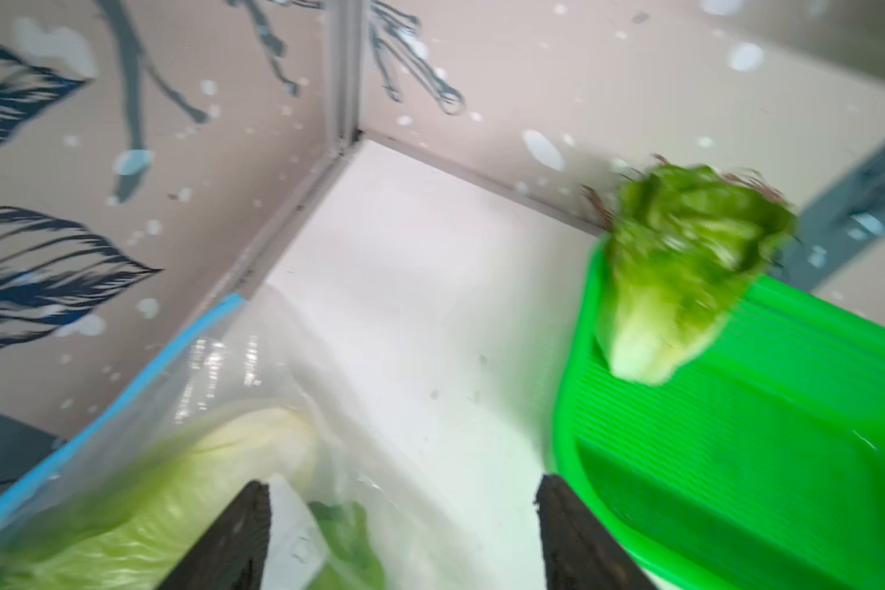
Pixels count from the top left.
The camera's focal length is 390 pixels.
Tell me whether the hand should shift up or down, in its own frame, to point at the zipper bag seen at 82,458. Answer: For pointing at the zipper bag seen at 82,458, the required vertical shift in the tool frame is down.
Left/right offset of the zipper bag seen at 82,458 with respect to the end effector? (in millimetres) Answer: Measured left/right from the fingertips, the zipper bag seen at 82,458 sits 197 millimetres to the left.
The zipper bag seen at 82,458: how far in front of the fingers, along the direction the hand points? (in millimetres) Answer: The zipper bag seen at 82,458 lies ahead of the gripper tips, along the gripper axis, by 107 millimetres.
